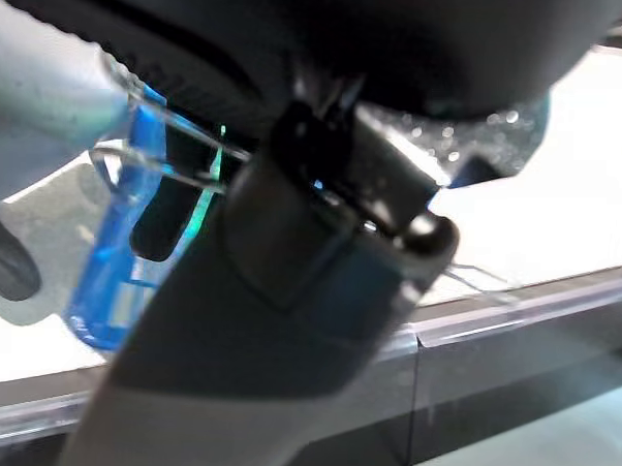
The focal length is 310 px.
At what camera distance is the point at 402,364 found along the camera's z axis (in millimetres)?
550

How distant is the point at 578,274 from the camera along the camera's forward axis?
0.866 meters

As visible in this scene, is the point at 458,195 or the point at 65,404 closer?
the point at 65,404

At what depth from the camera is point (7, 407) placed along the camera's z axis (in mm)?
422

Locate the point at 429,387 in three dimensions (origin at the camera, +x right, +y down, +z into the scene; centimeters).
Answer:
(22.8, 30.1, 58.6)

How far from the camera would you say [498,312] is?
65.3 cm

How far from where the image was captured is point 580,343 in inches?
27.21

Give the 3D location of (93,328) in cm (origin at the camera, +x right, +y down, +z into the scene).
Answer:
(-16.6, 7.3, 23.4)

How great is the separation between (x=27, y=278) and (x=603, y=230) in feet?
4.255

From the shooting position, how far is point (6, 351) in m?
0.484

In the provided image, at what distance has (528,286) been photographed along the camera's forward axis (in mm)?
806

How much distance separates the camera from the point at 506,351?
625 mm

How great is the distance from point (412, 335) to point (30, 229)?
64.5 centimetres

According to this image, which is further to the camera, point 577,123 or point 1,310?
point 577,123

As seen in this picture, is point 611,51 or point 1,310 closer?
point 1,310

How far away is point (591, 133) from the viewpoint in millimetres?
752

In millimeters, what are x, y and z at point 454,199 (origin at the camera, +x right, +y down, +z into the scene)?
(306, -69, 678)

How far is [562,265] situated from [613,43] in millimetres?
519

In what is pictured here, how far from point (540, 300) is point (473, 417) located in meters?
0.301

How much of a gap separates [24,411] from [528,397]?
3.109 ft

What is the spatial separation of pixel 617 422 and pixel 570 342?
0.267m
